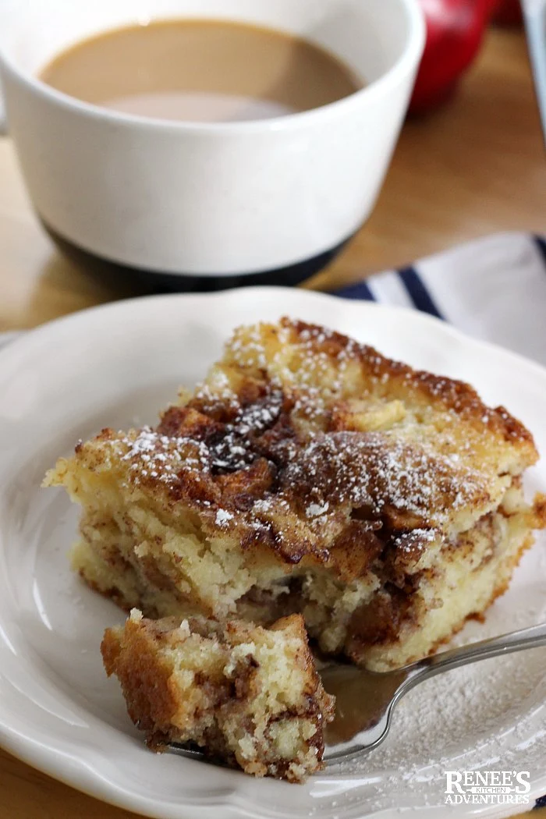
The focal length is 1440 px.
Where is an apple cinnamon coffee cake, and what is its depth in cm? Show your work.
Location: (225, 689)
Endpoints: (102, 643), (324, 725)
Apparent size = √((324 - 102)² + (725 - 643)²) = 237 px
Actual size ≈ 4.2 cm
Depth = focal length × actual size / apparent size = 1440 × 4.2 / 237 = 25.5 cm
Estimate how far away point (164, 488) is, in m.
0.28
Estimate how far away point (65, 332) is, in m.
0.33
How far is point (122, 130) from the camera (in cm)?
31.8
